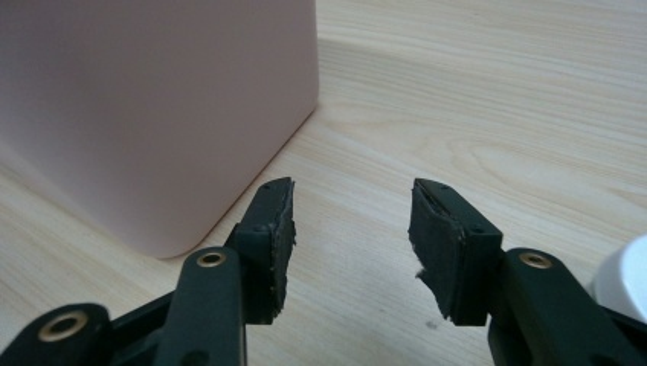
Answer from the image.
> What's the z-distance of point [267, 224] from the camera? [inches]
Approximately 3.0 inches.
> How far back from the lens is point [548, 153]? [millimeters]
Approximately 188 millimeters.
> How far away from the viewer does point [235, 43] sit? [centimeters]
Approximately 13.1 centimeters.
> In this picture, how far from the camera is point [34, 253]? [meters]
Approximately 0.162 meters.
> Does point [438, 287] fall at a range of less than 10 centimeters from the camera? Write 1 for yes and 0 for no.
1
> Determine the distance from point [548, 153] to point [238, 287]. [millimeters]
Approximately 195 millimeters.
